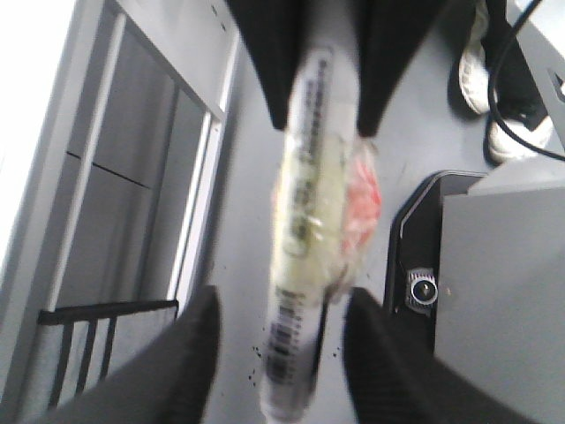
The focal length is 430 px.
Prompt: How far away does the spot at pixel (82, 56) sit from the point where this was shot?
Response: About 14.3 inches.

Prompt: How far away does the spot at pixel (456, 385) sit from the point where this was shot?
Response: About 2.9 inches.

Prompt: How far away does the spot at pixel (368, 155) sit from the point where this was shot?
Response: About 4.5 inches.

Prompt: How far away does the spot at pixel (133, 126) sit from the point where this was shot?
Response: About 36.6 inches.

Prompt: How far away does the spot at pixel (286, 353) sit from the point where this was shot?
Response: About 4.2 inches.

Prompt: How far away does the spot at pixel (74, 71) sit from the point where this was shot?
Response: About 13.7 inches.

